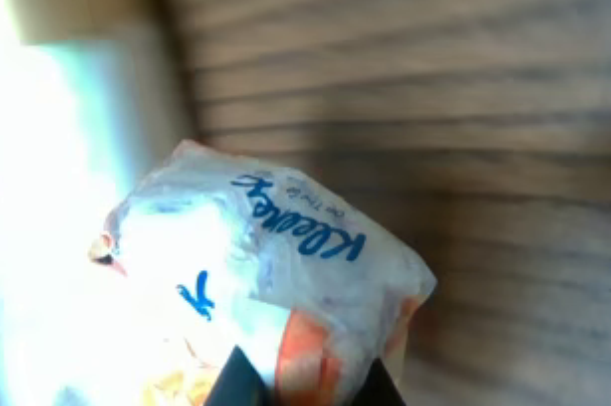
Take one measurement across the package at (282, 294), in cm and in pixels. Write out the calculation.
Real size: about 4.5 cm
Endpoints: (149, 317), (428, 271)
Apparent size = sqrt((428 - 149)^2 + (317 - 271)^2) = 283 px
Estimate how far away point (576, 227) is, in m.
0.107
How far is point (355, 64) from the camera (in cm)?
12.7
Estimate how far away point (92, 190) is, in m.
0.145
